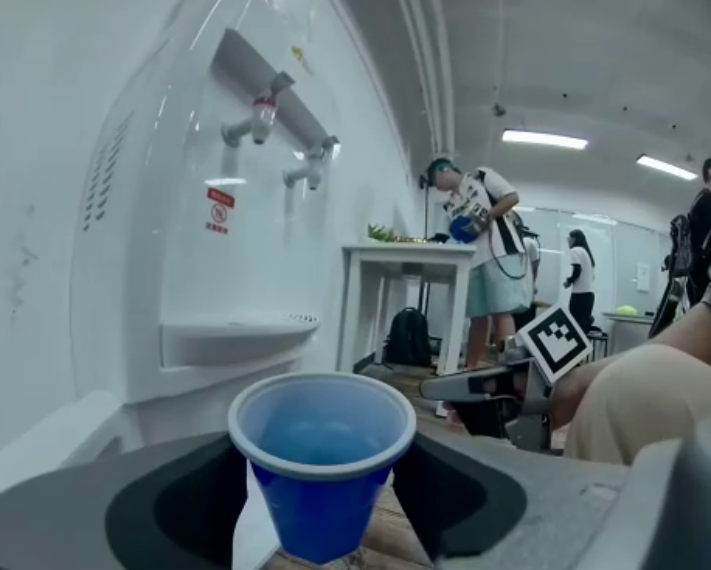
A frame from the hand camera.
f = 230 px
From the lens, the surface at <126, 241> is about eleven centimetres away.
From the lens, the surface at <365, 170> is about one hundred forty-six centimetres away.
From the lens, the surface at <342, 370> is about one hundred fifteen centimetres away.
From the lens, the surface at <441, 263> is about one hundred three centimetres away.
